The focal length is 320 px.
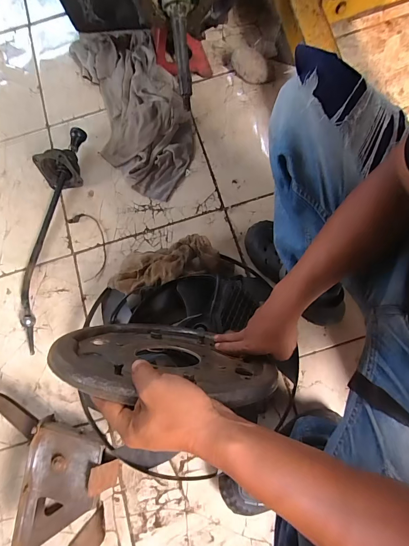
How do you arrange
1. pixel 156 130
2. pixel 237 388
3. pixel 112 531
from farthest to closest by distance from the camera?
pixel 156 130 → pixel 112 531 → pixel 237 388

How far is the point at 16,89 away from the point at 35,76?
0.215 ft

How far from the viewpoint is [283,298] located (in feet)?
1.36

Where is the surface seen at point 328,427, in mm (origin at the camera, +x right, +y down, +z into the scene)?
(215, 267, 550)

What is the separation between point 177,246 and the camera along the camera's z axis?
727 mm

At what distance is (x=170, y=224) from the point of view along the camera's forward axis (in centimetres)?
81.5

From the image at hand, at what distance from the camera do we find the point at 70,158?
2.635 ft

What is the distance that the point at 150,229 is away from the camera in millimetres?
817

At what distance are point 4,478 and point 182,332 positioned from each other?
1.735ft

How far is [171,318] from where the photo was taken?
2.248 ft

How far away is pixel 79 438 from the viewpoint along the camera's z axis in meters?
0.65

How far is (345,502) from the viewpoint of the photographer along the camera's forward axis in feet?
0.77

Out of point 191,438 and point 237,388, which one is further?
point 237,388

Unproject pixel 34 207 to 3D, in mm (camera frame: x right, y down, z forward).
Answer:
(-451, -173, 845)

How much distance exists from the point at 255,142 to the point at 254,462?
2.508 ft

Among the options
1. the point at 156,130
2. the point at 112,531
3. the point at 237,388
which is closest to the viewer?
the point at 237,388

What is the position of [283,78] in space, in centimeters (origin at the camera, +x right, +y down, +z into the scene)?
(20.8, -51.2, 83.9)

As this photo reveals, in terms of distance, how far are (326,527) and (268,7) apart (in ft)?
3.55

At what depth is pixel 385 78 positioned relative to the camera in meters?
0.79

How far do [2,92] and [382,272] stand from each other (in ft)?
3.53

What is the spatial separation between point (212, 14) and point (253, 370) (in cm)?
67.9

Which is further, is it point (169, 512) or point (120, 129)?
point (120, 129)

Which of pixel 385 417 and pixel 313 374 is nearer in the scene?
pixel 385 417
